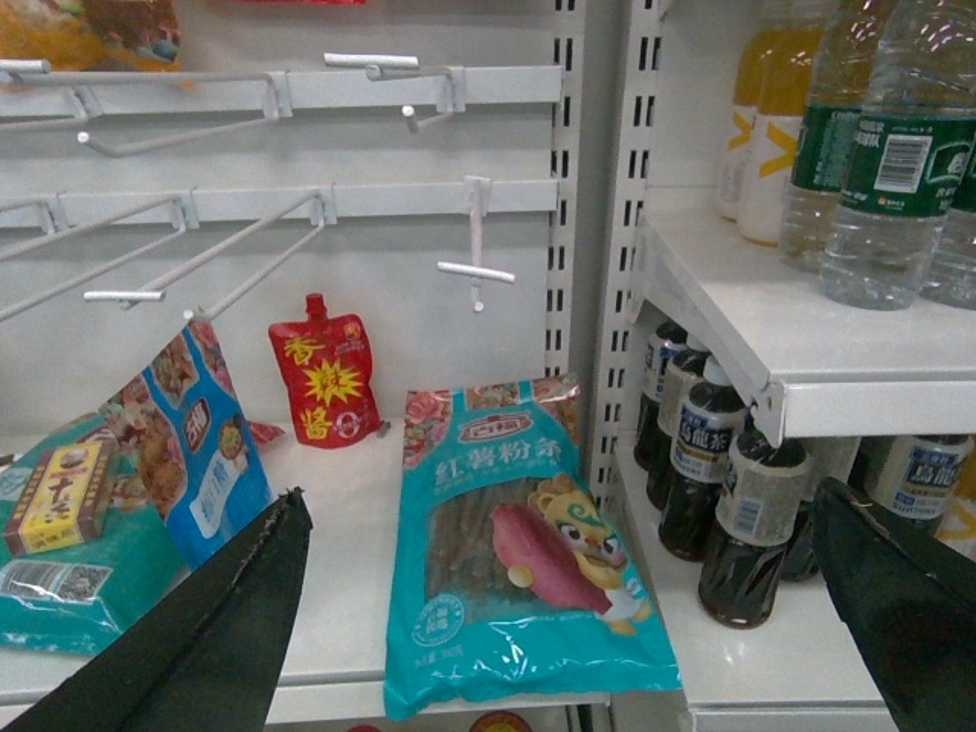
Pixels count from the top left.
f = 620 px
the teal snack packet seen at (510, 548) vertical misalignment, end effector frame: Down by 29.0 cm.
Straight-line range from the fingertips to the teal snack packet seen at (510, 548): 39.9 cm.
